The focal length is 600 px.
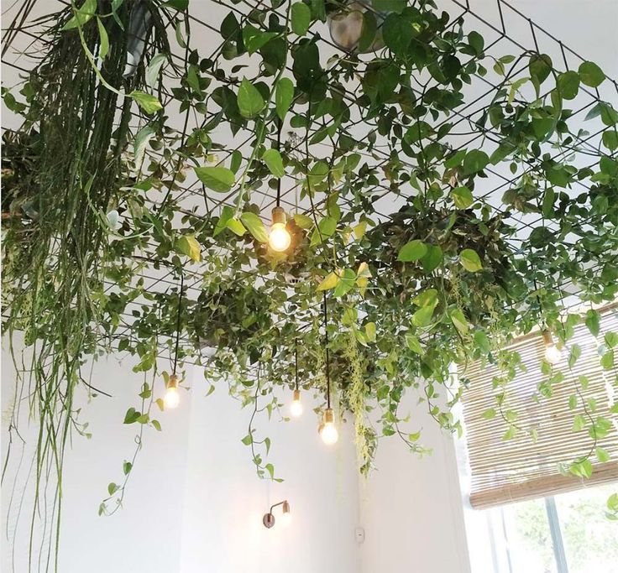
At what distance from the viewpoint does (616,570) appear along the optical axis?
2865 millimetres

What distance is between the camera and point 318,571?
381 centimetres

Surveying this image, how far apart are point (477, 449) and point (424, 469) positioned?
0.39 meters

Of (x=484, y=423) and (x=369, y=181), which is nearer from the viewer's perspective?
(x=369, y=181)

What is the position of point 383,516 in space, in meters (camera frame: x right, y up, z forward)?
(0.49, -1.50, 3.91)

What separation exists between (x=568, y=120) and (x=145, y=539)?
2685 millimetres

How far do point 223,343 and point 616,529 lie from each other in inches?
87.3

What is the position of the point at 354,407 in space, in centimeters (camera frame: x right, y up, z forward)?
(16, -41, 205)

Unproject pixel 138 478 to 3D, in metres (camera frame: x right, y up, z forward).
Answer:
(-0.88, -0.99, 3.10)

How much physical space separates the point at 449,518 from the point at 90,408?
2086mm

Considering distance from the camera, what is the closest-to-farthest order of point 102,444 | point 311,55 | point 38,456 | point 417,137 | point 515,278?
point 38,456, point 311,55, point 417,137, point 515,278, point 102,444

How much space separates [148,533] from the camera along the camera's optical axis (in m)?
3.03

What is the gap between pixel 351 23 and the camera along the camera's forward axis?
100 centimetres

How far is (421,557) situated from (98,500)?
1912mm

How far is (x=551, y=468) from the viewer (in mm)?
3064

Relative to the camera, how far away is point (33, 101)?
3.37 ft

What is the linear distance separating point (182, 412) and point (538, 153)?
261cm

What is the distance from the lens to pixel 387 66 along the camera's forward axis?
2.98 ft

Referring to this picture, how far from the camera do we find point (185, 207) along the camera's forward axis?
2.32 meters

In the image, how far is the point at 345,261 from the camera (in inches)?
71.9

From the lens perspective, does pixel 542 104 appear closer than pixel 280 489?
Yes

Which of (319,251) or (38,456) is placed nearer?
(38,456)

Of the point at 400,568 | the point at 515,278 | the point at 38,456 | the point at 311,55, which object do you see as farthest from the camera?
the point at 400,568
